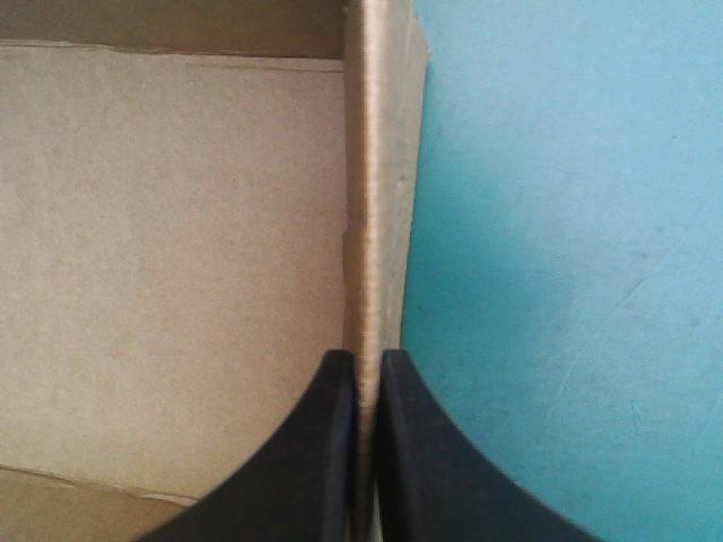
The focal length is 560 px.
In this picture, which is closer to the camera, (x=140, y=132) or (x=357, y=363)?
(x=357, y=363)

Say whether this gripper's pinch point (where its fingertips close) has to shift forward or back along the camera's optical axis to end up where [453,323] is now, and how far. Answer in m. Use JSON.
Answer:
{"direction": "forward", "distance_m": 0.082}

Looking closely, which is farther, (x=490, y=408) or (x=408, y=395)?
(x=490, y=408)

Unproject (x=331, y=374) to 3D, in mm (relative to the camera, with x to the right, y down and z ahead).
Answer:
(-5, 24, 104)

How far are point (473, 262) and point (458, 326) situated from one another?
25 mm

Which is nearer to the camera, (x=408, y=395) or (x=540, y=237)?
(x=408, y=395)

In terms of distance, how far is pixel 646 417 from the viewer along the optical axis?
0.198 metres

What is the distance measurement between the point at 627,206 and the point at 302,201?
0.112m

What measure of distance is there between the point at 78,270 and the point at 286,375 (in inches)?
3.61

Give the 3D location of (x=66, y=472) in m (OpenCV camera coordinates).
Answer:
(-0.119, 0.092, 0.228)

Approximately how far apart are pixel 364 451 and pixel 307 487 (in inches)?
1.39

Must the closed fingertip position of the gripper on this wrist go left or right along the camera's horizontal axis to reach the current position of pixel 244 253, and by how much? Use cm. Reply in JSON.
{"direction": "left", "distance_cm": 4.5}

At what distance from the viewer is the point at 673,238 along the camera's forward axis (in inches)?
7.43

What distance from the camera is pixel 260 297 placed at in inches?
8.25

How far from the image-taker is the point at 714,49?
17.9 cm

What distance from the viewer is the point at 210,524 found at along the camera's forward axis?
61 mm

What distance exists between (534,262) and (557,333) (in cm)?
2.7

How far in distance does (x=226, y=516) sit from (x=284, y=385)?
14.9 cm

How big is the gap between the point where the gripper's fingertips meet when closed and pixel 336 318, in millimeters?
84

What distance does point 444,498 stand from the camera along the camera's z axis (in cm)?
6.8

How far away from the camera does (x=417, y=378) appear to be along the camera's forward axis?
10.4 centimetres

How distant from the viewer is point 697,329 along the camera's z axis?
191mm

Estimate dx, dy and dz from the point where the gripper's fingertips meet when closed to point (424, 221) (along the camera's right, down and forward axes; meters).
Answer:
(0.022, -0.040, 0.079)

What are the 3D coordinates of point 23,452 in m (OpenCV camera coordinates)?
(-0.139, 0.085, 0.232)

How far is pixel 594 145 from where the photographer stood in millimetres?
189
